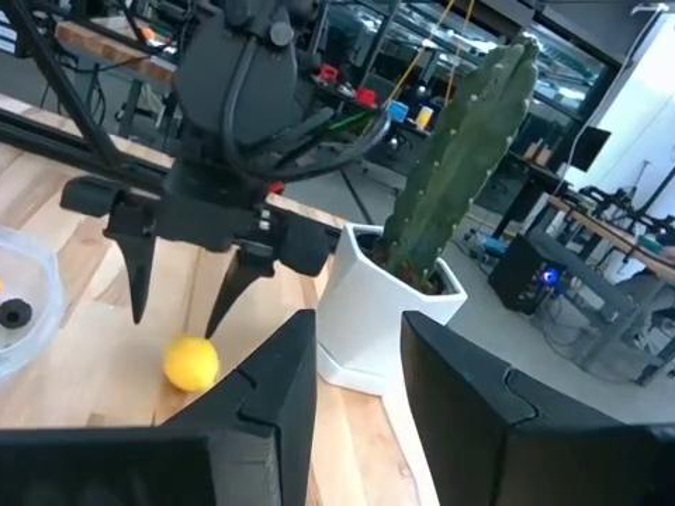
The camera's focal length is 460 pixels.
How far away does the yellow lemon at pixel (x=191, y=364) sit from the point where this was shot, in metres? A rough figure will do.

~0.36m

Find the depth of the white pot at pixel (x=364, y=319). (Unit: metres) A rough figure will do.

~0.45m

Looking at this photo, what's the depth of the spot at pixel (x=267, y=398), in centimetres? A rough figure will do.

~6cm

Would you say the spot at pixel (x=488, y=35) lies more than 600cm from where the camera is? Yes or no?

No

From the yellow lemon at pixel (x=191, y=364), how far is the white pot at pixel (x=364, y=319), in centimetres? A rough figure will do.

~17cm

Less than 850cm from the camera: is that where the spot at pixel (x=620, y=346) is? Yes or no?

Yes

